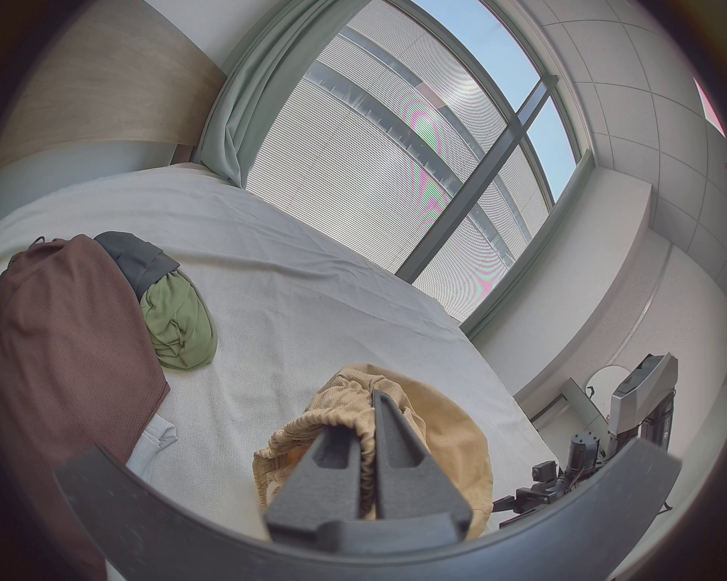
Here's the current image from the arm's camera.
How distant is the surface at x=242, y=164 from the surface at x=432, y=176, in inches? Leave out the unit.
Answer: 46.4
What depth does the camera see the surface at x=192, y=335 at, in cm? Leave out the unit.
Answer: 19.0
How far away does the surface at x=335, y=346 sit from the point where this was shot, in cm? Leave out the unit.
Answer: 39.3
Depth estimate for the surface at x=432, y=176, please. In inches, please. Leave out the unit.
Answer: 47.3
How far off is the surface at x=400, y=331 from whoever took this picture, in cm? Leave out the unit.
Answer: 64.5
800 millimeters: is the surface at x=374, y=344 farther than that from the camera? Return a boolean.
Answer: False
